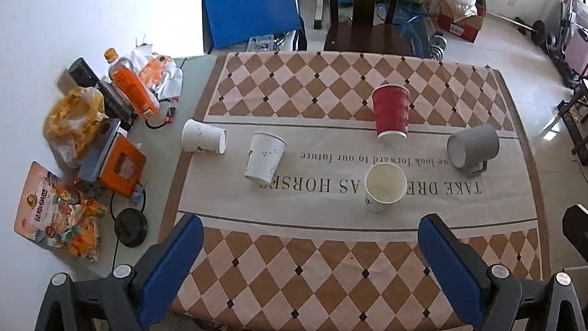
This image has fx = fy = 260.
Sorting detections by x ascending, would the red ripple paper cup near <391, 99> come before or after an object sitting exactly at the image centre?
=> after
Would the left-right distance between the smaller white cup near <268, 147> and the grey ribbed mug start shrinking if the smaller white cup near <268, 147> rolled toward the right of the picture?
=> yes
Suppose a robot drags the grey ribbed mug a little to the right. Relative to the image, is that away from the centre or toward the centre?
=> away from the centre
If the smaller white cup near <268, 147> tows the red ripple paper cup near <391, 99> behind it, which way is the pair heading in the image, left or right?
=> left
